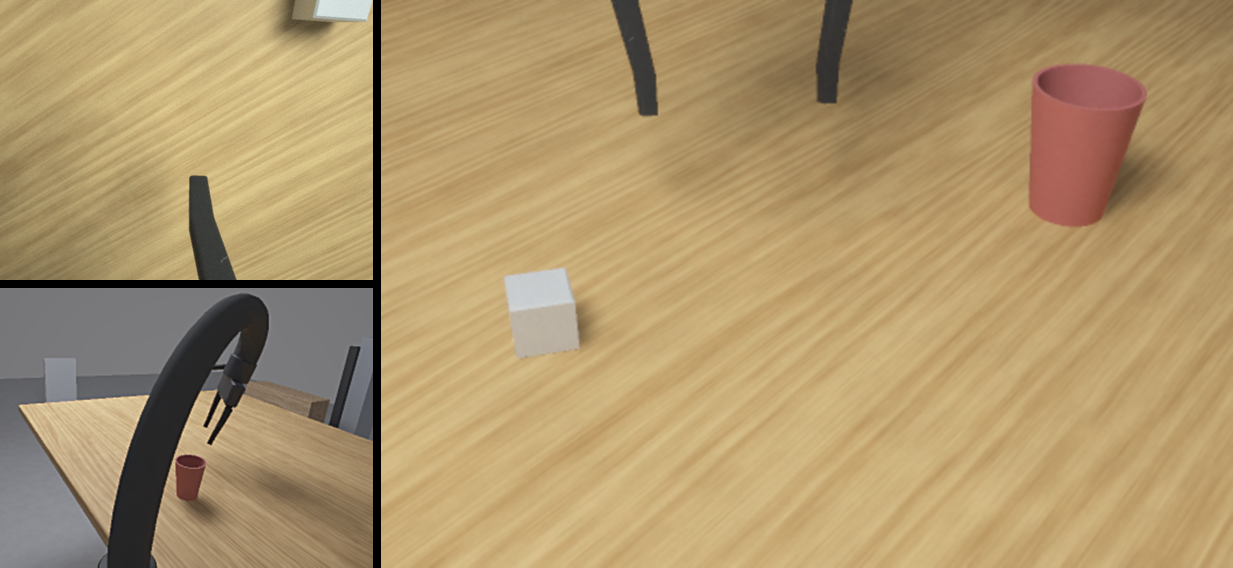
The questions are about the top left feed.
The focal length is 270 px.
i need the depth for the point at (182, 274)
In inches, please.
10.5 inches from the camera.
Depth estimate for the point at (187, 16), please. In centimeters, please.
About 18.0 centimeters.
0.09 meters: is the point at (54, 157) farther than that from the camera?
yes
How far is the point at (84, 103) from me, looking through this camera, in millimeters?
It's roughly 199 millimeters from the lens.
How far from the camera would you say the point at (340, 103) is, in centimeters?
Roughly 20.8 centimeters.
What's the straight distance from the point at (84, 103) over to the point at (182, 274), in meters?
Looks like 0.185 meters.
